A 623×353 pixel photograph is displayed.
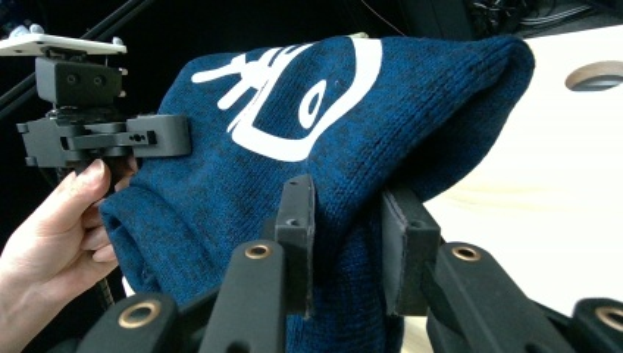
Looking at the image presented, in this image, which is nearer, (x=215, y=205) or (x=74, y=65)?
(x=215, y=205)

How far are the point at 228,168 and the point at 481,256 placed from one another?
0.10 metres

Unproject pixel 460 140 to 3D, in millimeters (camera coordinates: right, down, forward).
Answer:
(45, -11, 96)

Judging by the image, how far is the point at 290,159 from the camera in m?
0.12

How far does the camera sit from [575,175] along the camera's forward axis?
261 mm

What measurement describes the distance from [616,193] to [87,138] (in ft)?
1.19

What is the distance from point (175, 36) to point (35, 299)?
919 millimetres

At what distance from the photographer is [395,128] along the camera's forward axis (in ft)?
0.25

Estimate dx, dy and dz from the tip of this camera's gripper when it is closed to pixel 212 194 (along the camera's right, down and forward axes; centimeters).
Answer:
(-5.0, 0.1, 2.1)

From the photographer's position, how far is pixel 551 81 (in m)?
0.34

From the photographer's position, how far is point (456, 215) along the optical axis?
0.973 ft

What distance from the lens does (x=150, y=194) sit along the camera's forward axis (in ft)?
0.58

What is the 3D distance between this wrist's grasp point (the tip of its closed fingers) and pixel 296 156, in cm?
2.0

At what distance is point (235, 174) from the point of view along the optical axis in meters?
0.13

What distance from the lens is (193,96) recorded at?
0.19 metres

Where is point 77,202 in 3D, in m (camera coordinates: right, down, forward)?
(-0.151, 0.017, 0.205)

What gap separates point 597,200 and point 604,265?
54 millimetres

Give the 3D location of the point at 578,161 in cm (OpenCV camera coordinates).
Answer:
(22.6, -1.3, 26.8)

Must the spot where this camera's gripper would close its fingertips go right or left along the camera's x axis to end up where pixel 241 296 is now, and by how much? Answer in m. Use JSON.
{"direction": "left", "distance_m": 0.020}

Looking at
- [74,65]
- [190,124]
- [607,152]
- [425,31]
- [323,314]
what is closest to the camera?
[323,314]

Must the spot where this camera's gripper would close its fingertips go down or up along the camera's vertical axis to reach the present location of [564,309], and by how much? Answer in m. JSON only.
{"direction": "down", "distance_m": 0.081}

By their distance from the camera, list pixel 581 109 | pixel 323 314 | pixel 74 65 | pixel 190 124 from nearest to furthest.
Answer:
1. pixel 323 314
2. pixel 190 124
3. pixel 74 65
4. pixel 581 109

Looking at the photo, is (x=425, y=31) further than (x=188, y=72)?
Yes

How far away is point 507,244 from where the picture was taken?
10.01 inches

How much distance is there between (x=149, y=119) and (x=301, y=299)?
161 mm

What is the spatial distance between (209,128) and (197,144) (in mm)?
14
